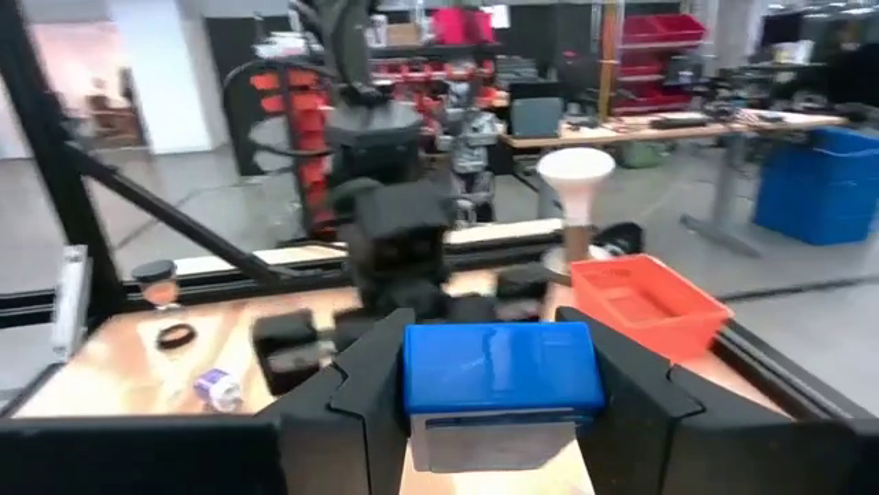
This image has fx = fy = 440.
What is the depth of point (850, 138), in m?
2.446
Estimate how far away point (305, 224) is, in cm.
266.5
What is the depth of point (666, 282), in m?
0.531
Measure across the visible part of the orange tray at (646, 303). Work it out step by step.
True span ≈ 16.8 cm
Edge pixels: (577, 262), (713, 337)
Span in the image = √((713 − 577)² + (337 − 262)²) = 155 px
